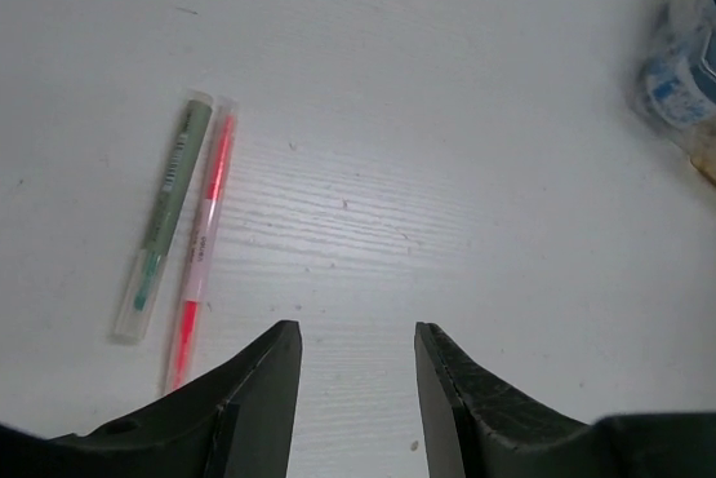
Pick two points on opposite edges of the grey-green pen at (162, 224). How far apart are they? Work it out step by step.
Real size ~ 12.3 cm
Opposite edges: (126, 340), (204, 95)
Size in the image = sqrt((204 - 126)**2 + (340 - 95)**2) = 257 px
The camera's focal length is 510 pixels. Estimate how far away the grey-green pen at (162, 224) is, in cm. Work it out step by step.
Distance from the camera = focal length * real size / size in the image = 510 * 12.3 / 257 = 24.4 cm
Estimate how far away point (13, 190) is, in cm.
21.0
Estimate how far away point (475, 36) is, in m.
0.329
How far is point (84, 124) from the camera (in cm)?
22.4
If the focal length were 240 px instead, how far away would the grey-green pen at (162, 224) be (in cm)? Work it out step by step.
Distance from the camera = focal length * real size / size in the image = 240 * 12.3 / 257 = 11.5 cm
